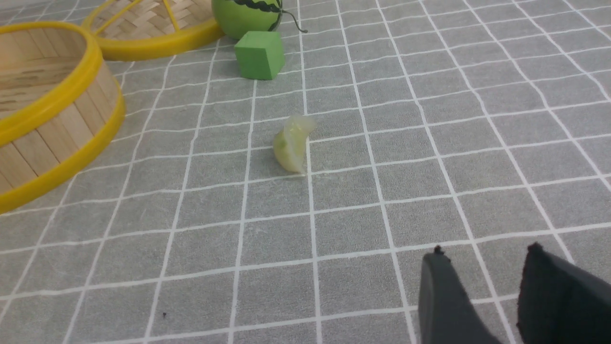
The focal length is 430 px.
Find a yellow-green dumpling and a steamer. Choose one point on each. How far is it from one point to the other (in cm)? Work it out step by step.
Yellow-green dumpling: at (292, 144), depth ≈ 33.0 cm
Steamer: at (61, 124), depth ≈ 33.9 cm
Offset in the image plane ≈ 18.1 cm
Depth offset = 33.9 - 33.0 = 0.9 cm
Total distance = sqrt(offset in the image plane^2 + depth offset^2) = sqrt(18.1^2 + 0.9^2) = 18.1 cm
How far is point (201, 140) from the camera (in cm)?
37.5
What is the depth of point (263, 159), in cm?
34.7
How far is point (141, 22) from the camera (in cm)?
51.8
